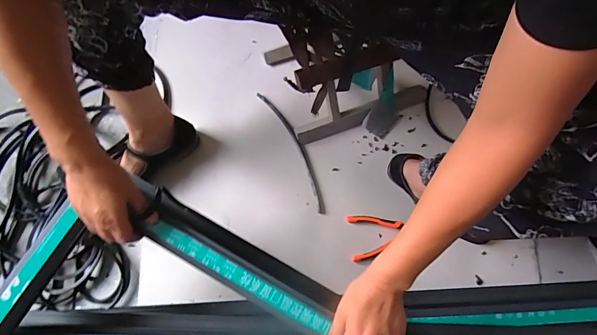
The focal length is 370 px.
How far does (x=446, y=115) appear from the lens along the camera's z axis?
2.742ft

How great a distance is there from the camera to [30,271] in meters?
0.492

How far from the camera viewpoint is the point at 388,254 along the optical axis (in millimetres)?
431

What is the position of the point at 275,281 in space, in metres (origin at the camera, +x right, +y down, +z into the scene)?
(-0.032, 0.159, 0.503)

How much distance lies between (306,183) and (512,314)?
1.473 ft

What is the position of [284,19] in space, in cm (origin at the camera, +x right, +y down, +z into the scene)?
(-2.0, -21.3, 53.3)

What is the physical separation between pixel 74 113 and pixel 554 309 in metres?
0.790

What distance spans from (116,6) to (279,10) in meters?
0.225

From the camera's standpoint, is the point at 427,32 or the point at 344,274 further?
the point at 344,274

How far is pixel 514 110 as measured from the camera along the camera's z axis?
0.330 m

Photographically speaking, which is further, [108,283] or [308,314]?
[108,283]

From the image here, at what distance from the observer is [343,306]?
1.469 ft

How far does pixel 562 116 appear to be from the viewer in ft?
1.037

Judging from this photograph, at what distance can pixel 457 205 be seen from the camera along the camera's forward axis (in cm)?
37.9

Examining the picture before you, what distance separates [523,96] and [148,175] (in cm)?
65.7

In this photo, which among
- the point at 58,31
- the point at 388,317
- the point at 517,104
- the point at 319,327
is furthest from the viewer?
the point at 319,327

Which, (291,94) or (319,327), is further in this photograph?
(291,94)

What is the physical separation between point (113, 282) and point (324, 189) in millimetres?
479

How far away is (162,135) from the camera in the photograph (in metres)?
0.727

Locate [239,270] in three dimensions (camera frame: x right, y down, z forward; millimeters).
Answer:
(-82, 143, 498)

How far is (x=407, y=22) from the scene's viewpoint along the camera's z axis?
0.474 meters

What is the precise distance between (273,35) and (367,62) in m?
0.355

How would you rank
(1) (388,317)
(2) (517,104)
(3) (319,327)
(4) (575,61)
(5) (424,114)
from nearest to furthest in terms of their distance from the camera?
(4) (575,61) < (2) (517,104) < (1) (388,317) < (3) (319,327) < (5) (424,114)
